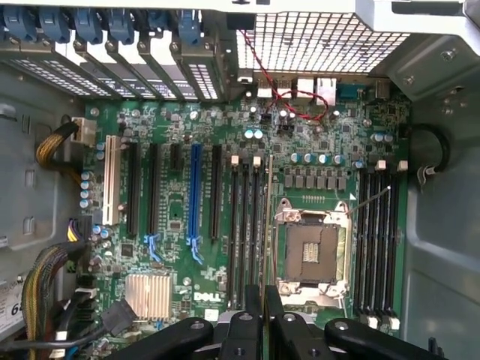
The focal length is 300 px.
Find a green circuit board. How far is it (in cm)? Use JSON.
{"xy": [196, 285], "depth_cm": 29.5}
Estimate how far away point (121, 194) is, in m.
0.30
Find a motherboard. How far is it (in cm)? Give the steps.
Position in the image: (208, 200)
Endpoints: (92, 229), (405, 209)
Span in pixels = sqrt((405 - 92)^2 + (229 - 209)^2) = 314 px
Actual span ≈ 30.8 cm
Depth = focal length * actual span / span in pixels = 300 * 30.8 / 314 = 29.4 cm
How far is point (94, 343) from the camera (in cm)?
29.3
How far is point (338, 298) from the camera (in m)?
0.29
